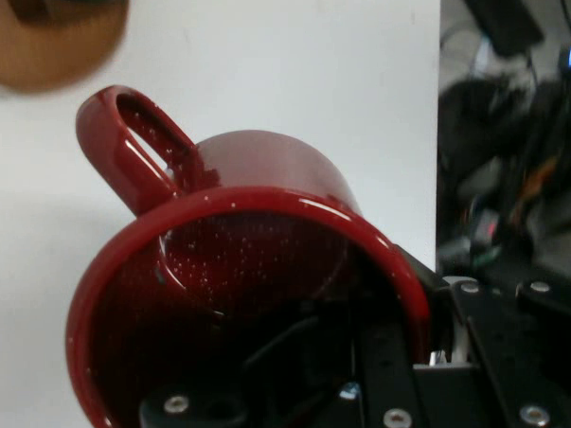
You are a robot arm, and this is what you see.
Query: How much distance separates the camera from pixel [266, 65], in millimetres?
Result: Approximately 436 mm.
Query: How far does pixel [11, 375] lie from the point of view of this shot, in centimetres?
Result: 37.3 cm or so.
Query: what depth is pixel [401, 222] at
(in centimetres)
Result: The depth is 42.0 cm.
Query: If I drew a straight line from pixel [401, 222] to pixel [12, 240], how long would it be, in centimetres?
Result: Somewhere around 26.9 cm.
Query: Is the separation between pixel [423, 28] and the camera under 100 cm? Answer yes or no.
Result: Yes
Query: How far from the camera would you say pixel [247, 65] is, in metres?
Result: The depth is 0.434 m.
